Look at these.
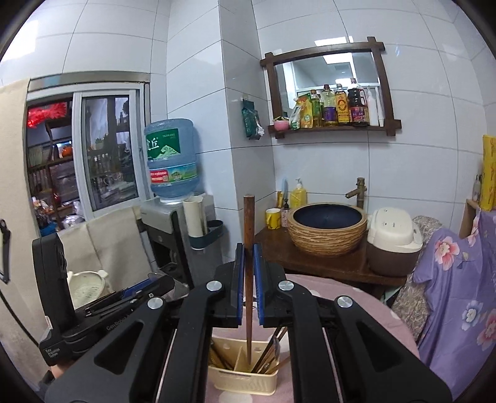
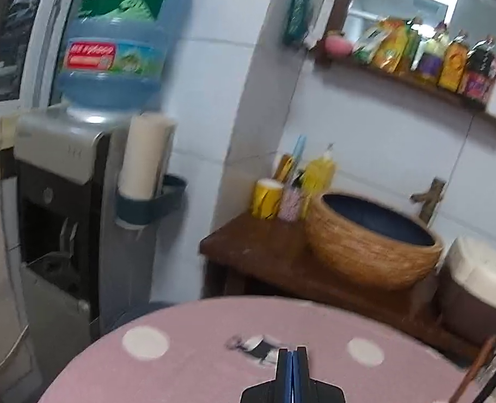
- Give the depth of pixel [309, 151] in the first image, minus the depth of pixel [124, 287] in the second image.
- 19.9 centimeters
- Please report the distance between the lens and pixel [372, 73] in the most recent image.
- ~96.5 centimeters
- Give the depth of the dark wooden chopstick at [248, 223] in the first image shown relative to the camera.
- ~11.7 centimeters
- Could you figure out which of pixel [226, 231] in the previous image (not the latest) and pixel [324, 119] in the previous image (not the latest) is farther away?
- pixel [226, 231] in the previous image (not the latest)
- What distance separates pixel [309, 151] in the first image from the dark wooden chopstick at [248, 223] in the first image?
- ~104.2 centimeters
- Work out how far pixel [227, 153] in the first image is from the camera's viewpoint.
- ~87.5 centimeters
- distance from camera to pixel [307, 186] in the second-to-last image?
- ~111.4 centimeters
